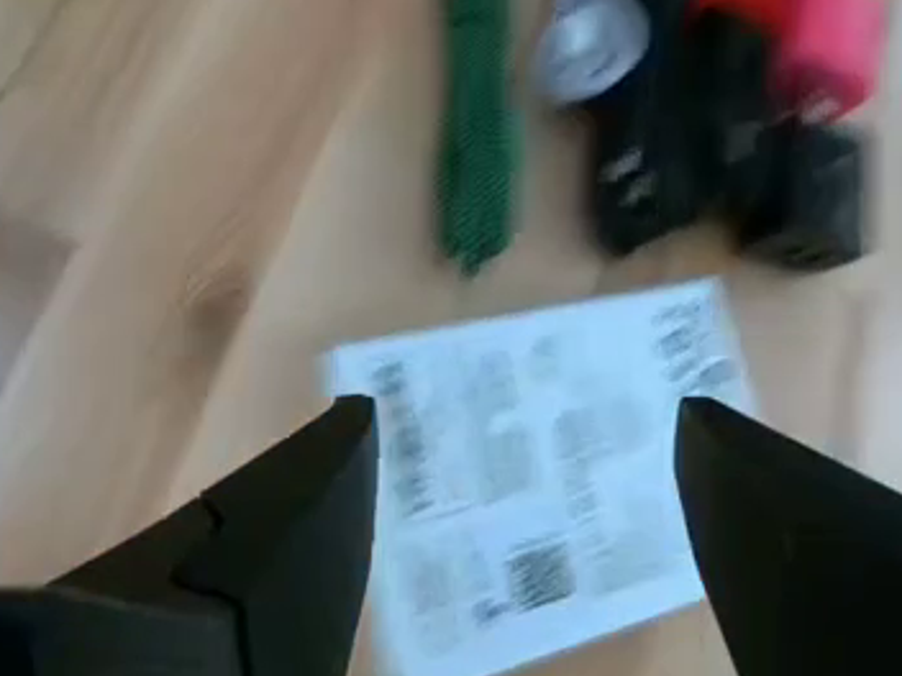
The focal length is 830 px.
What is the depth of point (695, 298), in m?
0.24
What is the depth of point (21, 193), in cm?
20.1
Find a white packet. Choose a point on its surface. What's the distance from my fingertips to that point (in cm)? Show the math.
Where the fingertips would meet: pixel (535, 436), depth ≈ 11.0 cm
White packet: pixel (541, 477), depth ≈ 21.0 cm
Ahead = object depth - fingertip depth = 21.0 - 11.0 = 10.0 cm
Right of the fingertips ≈ 1.1 cm
Down from the fingertips ≈ 2.8 cm
Straight-line distance = √(ahead² + right² + down²) = √(10.0² + 1.1² + 2.8²) = 10.4 cm
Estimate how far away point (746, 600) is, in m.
0.09
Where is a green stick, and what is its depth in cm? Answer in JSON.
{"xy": [477, 42], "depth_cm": 23.5}
